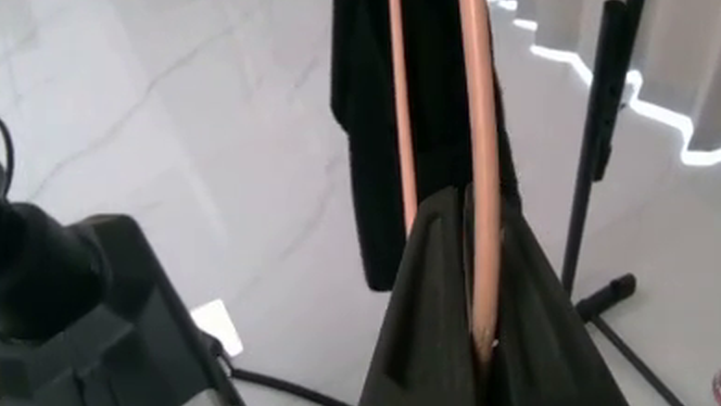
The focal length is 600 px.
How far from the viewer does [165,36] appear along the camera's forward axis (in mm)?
2086

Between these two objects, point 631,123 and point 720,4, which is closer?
point 720,4

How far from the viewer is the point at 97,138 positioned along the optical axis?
6.003 feet

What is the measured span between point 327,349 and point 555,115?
0.84 metres

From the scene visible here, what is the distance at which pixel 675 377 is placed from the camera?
1094 mm

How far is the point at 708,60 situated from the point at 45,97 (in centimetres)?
190.8

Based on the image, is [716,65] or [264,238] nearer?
[716,65]

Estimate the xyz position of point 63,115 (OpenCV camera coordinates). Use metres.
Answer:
(-0.901, -0.265, 1.927)

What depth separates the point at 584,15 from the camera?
1512 millimetres

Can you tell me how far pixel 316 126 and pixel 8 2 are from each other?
156.4 cm

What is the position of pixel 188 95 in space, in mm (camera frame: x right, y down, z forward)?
(-510, -321, 1863)

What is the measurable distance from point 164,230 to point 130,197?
0.17m

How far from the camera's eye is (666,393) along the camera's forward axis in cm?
107.6

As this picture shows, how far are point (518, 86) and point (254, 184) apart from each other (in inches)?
30.01

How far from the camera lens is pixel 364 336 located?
4.152ft

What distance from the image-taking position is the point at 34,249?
450mm

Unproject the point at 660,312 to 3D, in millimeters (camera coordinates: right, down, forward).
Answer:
(619, 225, 1179)

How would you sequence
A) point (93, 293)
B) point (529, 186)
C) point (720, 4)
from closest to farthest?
point (93, 293)
point (720, 4)
point (529, 186)

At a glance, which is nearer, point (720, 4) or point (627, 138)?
point (720, 4)

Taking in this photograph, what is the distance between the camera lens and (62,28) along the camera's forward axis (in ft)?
7.38

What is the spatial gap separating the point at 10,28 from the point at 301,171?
145.4 centimetres

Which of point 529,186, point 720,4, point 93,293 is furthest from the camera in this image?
point 529,186

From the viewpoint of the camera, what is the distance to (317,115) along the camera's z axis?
170.7 centimetres
